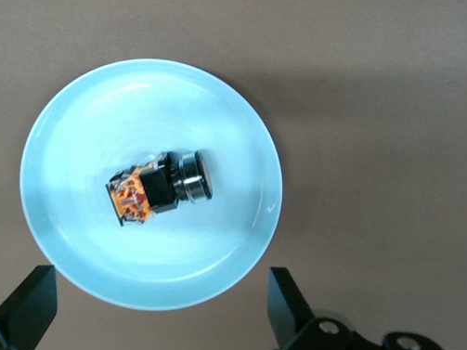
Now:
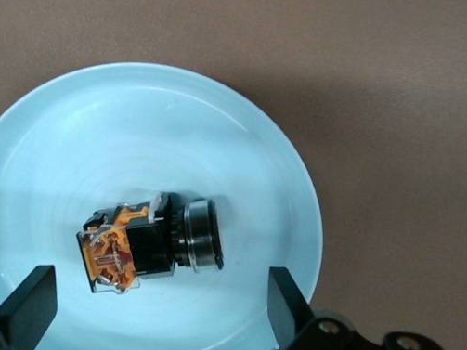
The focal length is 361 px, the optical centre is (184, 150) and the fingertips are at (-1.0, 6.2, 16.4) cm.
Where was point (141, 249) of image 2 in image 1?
[151, 189]
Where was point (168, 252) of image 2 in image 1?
[171, 190]
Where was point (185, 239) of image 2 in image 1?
[181, 180]
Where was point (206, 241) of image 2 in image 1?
[196, 180]
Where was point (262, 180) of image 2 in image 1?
[237, 139]
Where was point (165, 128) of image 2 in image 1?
[160, 105]
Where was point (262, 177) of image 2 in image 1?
[237, 137]
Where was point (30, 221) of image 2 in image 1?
[70, 185]
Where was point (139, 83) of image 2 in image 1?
[136, 74]
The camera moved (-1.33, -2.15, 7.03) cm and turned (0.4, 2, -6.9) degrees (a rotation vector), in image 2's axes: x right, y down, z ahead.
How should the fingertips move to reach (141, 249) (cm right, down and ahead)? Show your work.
Same point in image 1: (151, 189)
Lens distortion: small
Without the rotation = (151, 189) rotated by (-0.4, -2, 6.9) degrees = (134, 187)
Disparity in y = 187 − 249 = -62 px
Pixels from centre = 187 − 150 = 37 px
Depth = (focal length × move down − pixels from centre × move ahead) / disparity = (361 × (-2.15) − 37 × 7.03) / (-62) = (-776.15 − 260.11) / (-62) = -1036.26 / (-62) = 16.7 cm
Right of the camera = (x − centre x) × depth / focal length = (141 − 184) × 16.7 / 361 = -2.0 cm
Down from the camera = (y − centre y) × depth / focal length = (249 − 150) × 16.7 / 361 = 4.6 cm
From the fingertips = (right, down, depth) − fingertips = (-2.0, 4.6, 16.7) − (-1.0, 6.2, 16.4) = (-1.0, -1.6, 0.3) cm
Would the fingertips close on that exact spot? maybe
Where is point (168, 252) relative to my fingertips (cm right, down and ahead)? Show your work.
Same point in image 1: (171, 190)
Lens distortion: small
Without the rotation = (171, 190) rotated by (-0.4, -2, 6.9) degrees = (153, 190)
Disparity in y = 190 − 252 = -62 px
Pixels from centre = 190 − 150 = 40 px
Depth = (focal length × move down − pixels from centre × move ahead) / disparity = (361 × (-2.15) − 40 × 7.03) / (-62) = (-776.15 − 281.2) / (-62) = -1057.35 / (-62) = 17.1 cm
Right of the camera = (x − centre x) × depth / focal length = (168 − 184) × 17.1 / 361 = -0.8 cm
Down from the camera = (y − centre y) × depth / focal length = (252 − 150) × 17.1 / 361 = 4.8 cm
From the fingertips = (right, down, depth) − fingertips = (-0.8, 4.8, 17.1) − (-1.0, 6.2, 16.4) = (0.2, -1.4, 0.7) cm
Would the fingertips close on that exact spot? maybe
